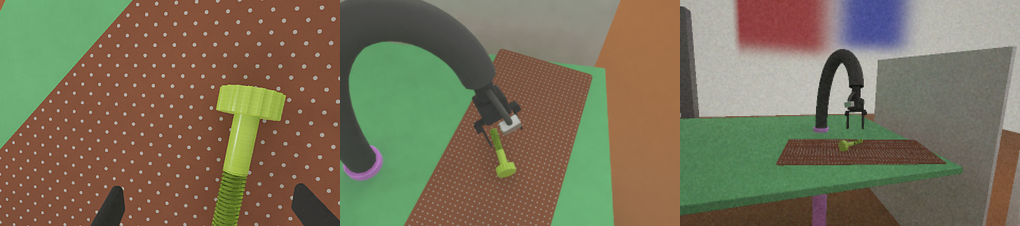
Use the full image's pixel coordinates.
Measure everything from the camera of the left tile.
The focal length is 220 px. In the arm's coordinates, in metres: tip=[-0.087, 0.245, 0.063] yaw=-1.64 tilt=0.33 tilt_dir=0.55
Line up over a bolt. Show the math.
Bolt: pixel (239, 155)
Spot straight below the gripper: (219, 161)
Offset right in the picture ≈ 0.016 m
Offset up in the picture ≈ 0.011 m
Picture right, in the arm's axes = (cos(yaw), sin(yaw)) = (cos(-1.64), sin(-1.64)) = (-0.069, -0.998)
Picture up, in the arm's axes = (-sin(yaw), cos(yaw)) = (0.998, -0.069)
Move = offset right × picture right + offset up × picture up = 0.016 × (-0.069, -0.998) + 0.011 × (0.998, -0.069) = (0.010, -0.017) m
New position = tip + move = (-0.087, 0.245) + (0.010, -0.017) = (-0.077, 0.228) m
Distance to move = √(0.010² + (-0.017)²) = 0.01972 m
Lined up before moving (within 0.02 m)? 0.01972 < 0.02, so yes
